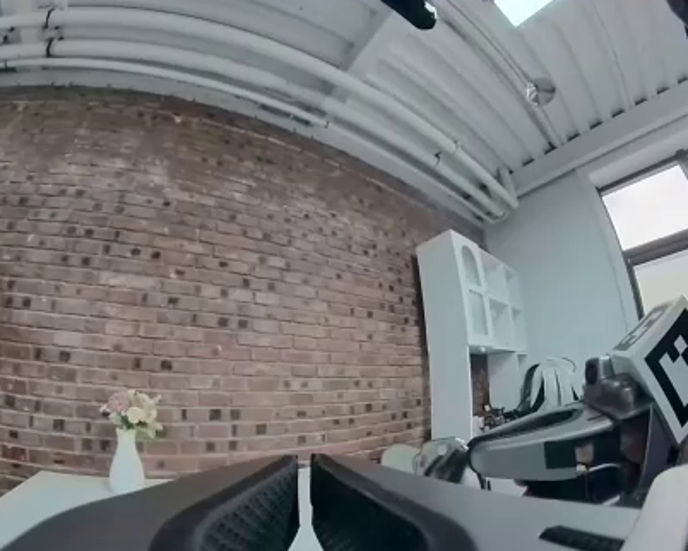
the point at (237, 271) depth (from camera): 42.0 in.
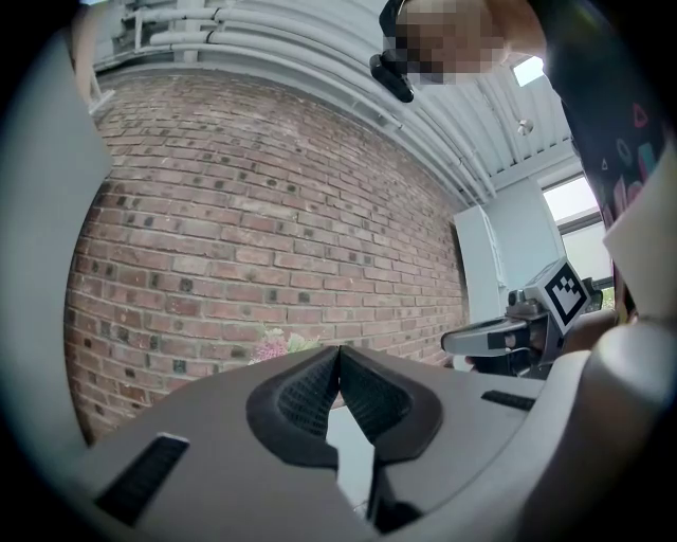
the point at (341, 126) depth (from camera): 35.2 in.
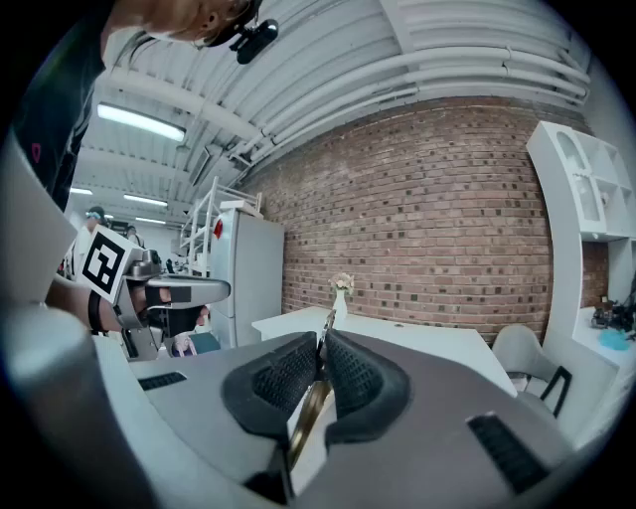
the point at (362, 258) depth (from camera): 44.6 in.
